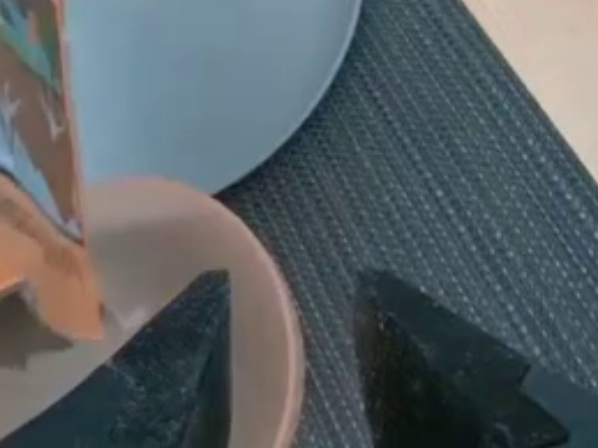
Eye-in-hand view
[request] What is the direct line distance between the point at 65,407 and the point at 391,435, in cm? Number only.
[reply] 4.2
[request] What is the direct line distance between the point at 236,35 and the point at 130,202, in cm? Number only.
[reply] 12.6
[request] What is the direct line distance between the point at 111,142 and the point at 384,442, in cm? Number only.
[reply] 36.0
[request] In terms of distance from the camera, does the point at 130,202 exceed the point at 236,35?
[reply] Nope.
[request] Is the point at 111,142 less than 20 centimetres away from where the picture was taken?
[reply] Nope.
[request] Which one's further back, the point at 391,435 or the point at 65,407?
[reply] point at 391,435
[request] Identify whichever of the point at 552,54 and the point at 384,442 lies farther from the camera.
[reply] point at 552,54
